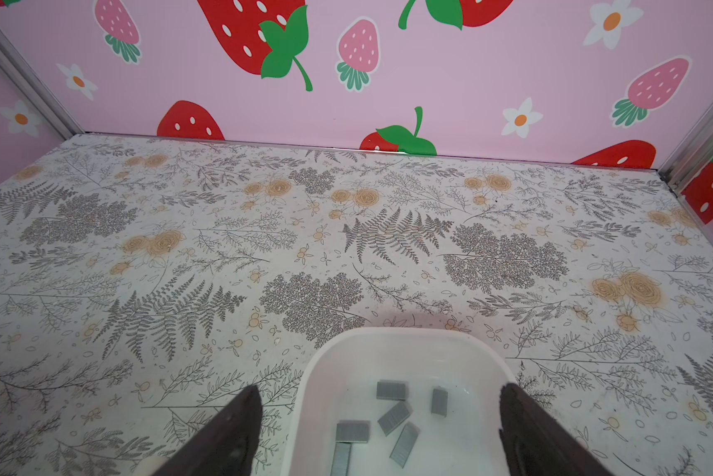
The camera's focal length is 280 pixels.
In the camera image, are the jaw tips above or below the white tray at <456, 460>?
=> above
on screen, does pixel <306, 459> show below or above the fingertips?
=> below
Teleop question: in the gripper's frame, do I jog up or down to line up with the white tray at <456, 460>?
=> down
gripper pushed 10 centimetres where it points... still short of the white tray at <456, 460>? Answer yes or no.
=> no
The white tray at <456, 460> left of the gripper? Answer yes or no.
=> no
